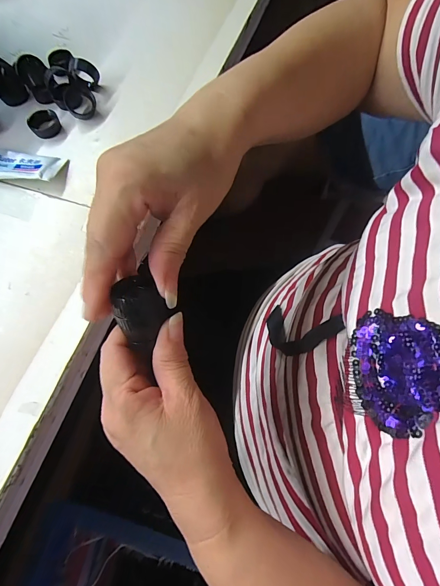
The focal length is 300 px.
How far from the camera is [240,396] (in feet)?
1.107

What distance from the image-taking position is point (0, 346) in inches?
9.02

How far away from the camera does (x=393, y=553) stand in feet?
0.489

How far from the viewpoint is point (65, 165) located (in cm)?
29.1

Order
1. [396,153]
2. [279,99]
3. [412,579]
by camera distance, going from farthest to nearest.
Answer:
[396,153] → [279,99] → [412,579]

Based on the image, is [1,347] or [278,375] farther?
[278,375]

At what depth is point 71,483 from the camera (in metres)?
0.541

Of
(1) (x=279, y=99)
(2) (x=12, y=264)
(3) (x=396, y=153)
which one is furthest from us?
(3) (x=396, y=153)

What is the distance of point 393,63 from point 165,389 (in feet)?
0.947

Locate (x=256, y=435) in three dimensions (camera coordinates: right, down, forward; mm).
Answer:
(37, 144, 308)

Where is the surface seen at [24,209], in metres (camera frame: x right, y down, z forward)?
(-0.176, -0.075, 0.274)

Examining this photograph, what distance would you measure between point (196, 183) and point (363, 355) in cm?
14.3

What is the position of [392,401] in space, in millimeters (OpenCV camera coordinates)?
(99, 63, 175)

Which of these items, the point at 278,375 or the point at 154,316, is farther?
the point at 278,375

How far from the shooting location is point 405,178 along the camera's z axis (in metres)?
0.222

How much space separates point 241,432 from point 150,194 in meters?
0.268

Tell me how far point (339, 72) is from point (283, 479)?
34.1 cm

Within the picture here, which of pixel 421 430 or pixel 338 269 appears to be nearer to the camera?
pixel 421 430

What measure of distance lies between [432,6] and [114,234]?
0.258 meters

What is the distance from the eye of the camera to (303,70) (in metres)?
0.209

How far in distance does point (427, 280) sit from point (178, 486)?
17.8cm

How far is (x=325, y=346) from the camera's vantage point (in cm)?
24.0

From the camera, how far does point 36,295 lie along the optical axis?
244 mm
